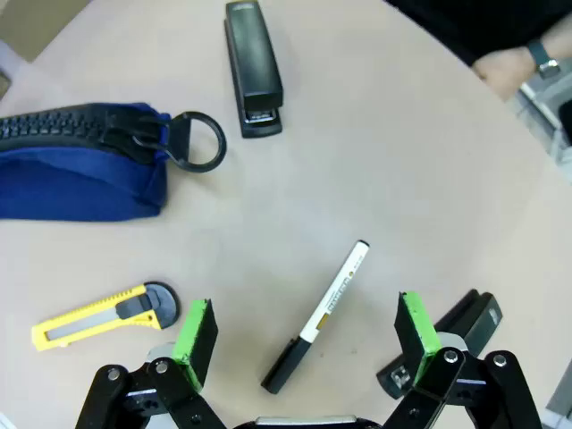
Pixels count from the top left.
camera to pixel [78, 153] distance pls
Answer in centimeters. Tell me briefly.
Looking through the camera, pixel [78, 153] is about 15.4 cm away.

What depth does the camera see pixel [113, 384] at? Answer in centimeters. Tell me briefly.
The camera sees pixel [113, 384] at a depth of 8.3 cm.

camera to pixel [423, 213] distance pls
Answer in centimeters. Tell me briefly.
In camera coordinates, pixel [423, 213] has a depth of 26.2 cm.

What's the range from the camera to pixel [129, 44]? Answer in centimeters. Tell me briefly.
Pixel [129, 44] appears at a camera distance of 24.8 cm.

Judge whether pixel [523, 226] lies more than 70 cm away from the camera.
no

